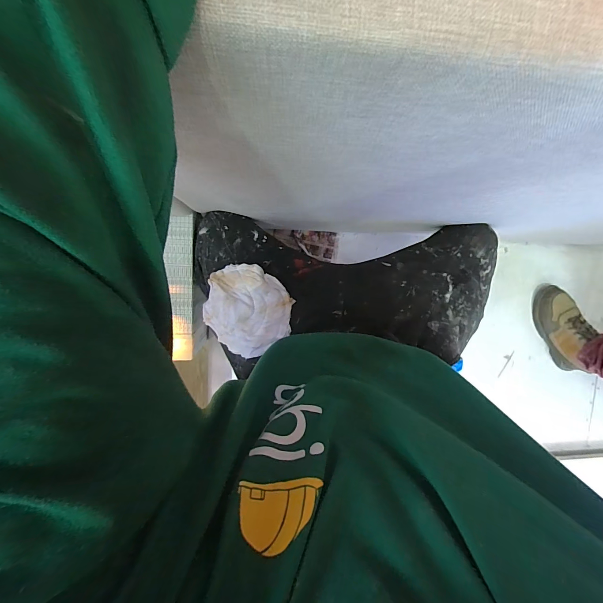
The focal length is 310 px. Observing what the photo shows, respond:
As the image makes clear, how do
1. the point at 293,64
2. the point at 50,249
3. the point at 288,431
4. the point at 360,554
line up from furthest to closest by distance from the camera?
the point at 288,431
the point at 360,554
the point at 293,64
the point at 50,249

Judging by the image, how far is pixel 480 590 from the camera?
16.6 cm

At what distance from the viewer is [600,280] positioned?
980 millimetres

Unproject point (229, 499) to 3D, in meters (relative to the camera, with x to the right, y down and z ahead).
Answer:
(-0.048, 0.132, 0.204)

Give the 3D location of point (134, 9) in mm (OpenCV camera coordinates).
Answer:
(-63, -110, 115)

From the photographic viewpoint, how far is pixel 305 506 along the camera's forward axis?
20.8 cm

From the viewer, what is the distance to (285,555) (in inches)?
7.25

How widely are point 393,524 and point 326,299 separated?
0.432 m

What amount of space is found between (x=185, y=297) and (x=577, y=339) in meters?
1.091

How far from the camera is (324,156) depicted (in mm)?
277

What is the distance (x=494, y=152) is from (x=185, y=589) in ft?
1.167

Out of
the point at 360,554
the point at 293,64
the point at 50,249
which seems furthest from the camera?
the point at 360,554

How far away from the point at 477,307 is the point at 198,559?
0.587 metres

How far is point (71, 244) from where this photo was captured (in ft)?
0.429

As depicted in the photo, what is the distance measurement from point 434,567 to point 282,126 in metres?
0.300

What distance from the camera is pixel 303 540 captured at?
0.190 meters

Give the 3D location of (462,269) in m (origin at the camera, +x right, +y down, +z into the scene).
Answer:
(0.317, -0.062, 0.603)

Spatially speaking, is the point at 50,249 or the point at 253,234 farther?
the point at 253,234

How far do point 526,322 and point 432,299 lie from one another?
24.15 inches

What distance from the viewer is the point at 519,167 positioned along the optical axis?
286mm

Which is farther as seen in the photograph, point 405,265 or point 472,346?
point 472,346

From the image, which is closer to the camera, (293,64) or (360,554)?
(293,64)

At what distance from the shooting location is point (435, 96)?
17.5 centimetres
